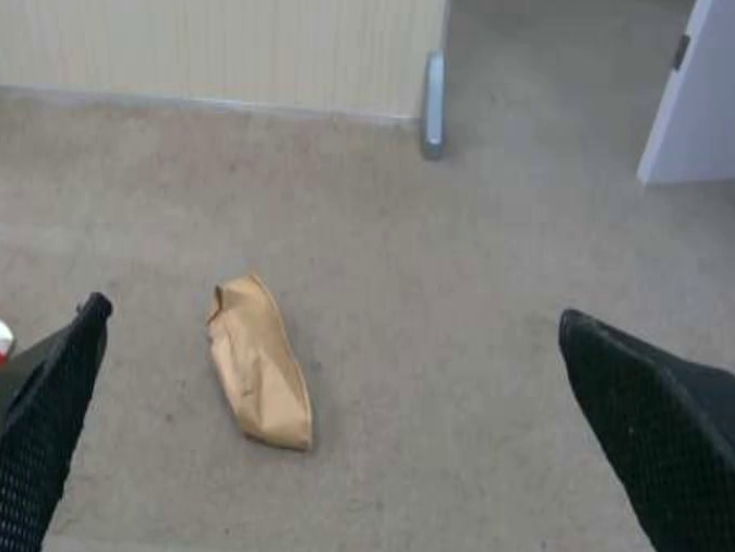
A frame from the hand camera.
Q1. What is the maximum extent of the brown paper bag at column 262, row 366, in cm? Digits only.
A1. 18.5

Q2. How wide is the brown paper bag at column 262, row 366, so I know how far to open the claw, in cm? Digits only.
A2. 8.1

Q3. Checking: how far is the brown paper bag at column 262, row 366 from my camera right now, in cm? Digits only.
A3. 55.4

